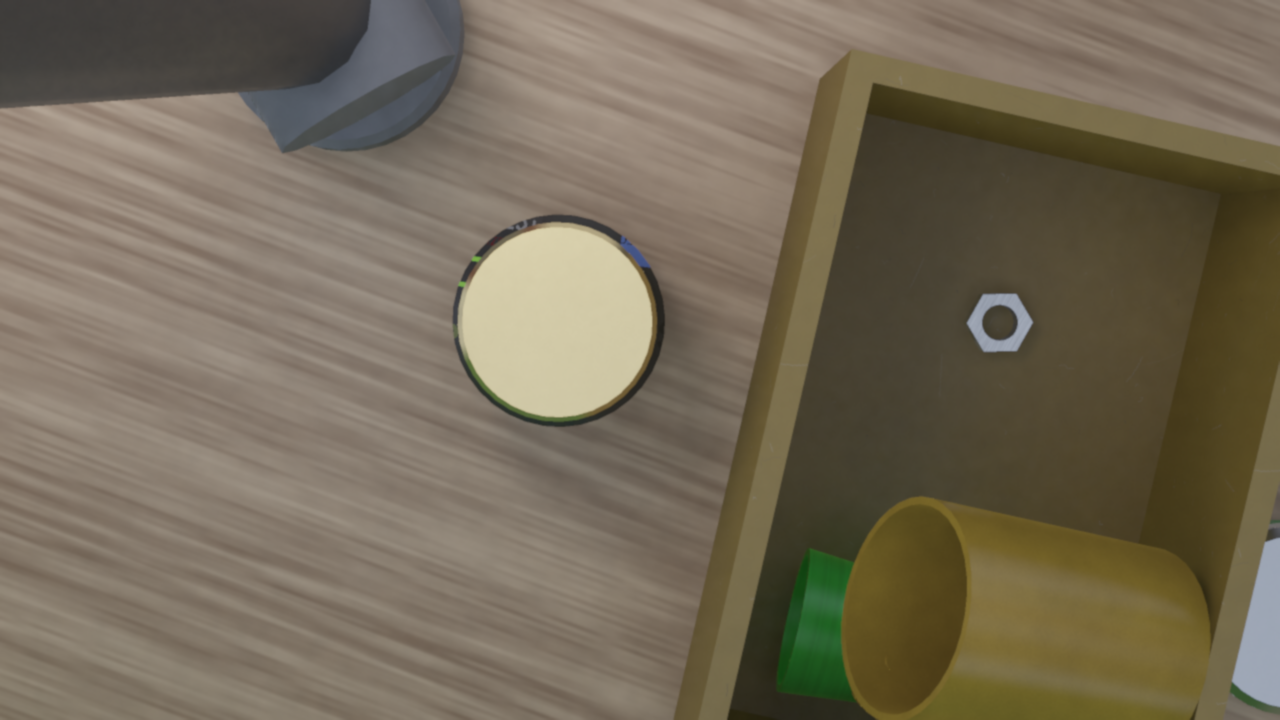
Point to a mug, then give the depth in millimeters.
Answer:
(1022,621), 936 millimeters

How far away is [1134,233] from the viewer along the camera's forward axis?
1.14 m

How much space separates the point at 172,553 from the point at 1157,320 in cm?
46.2

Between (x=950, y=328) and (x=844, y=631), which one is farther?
(x=950, y=328)

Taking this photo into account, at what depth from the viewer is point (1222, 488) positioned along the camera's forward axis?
101.3 centimetres

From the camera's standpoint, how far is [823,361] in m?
1.14

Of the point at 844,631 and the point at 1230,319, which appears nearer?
the point at 844,631

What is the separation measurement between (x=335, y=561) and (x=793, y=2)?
32.9 centimetres

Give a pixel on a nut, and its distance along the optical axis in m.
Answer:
[1017, 328], 1.123 m

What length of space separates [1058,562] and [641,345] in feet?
0.62

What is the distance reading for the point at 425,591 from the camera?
1.14 metres

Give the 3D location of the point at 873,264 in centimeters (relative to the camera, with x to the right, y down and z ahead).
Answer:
(10.6, -4.3, 113.5)

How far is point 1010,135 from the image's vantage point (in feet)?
3.52

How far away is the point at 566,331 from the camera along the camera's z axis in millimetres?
1015

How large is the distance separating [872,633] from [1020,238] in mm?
225

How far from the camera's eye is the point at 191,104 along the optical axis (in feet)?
3.72

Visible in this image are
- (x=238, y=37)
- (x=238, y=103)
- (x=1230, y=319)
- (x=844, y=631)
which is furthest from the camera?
(x=238, y=103)

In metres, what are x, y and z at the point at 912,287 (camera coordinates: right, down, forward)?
(0.124, -0.033, 1.136)

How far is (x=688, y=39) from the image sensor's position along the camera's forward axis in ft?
3.72
